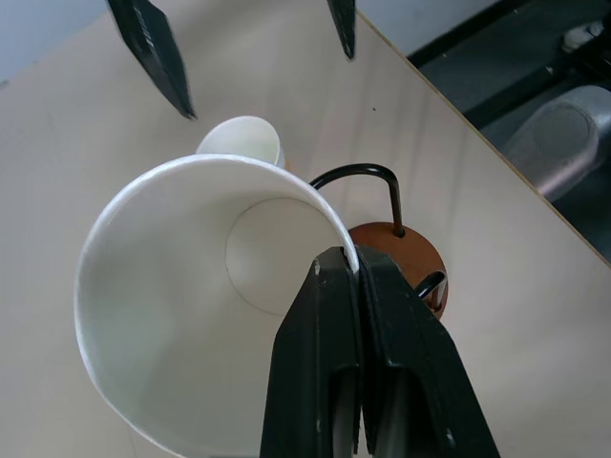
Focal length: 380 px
What is the depth value of the spot at pixel [175, 241]?
Approx. 0.122 metres

What distance is the spot at pixel [82, 282] from the camera at?
Approx. 0.089 metres

Using depth, how far is the spot at pixel [117, 330] from the spot at pixel [455, 122]?
Approx. 0.319 metres

